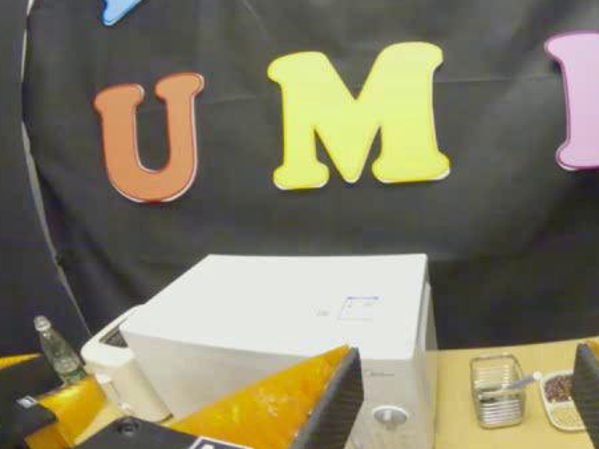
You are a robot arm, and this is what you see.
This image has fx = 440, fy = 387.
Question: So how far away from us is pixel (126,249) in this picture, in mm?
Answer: 1110 mm.

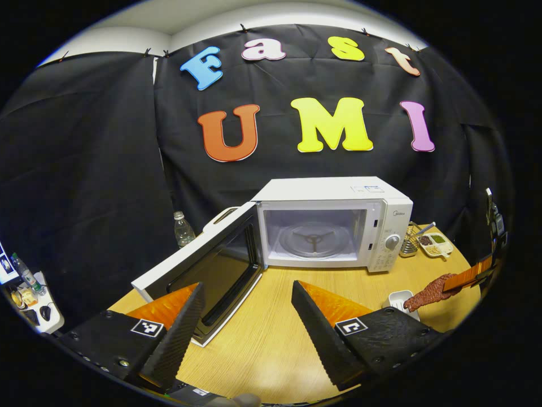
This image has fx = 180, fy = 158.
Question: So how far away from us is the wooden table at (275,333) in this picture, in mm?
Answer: 290 mm.

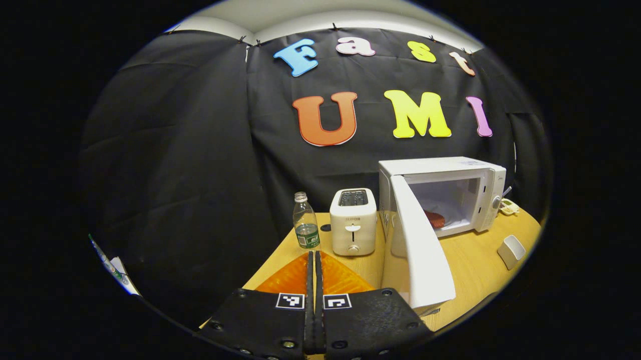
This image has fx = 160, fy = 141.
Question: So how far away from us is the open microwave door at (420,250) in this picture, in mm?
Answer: 95 mm.

